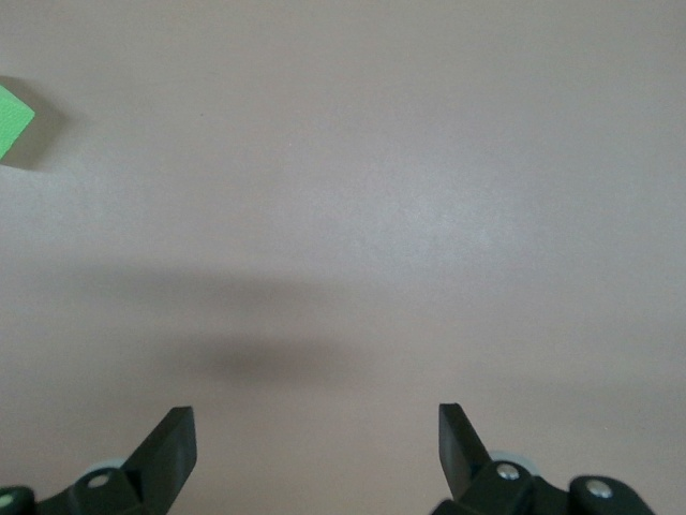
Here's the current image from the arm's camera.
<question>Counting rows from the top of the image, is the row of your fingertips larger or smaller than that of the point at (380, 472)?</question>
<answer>The row number is smaller for the fingertips.</answer>
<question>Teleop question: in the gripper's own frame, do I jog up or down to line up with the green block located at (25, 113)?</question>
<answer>Move the gripper up.</answer>
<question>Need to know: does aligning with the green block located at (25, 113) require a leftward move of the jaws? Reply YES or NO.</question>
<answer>YES</answer>
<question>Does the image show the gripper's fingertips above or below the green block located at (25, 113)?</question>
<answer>The gripper's fingertips appear below the green block located at (25, 113) in the image.</answer>
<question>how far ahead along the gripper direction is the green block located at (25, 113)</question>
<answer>I'd say 23.6 centimeters.</answer>
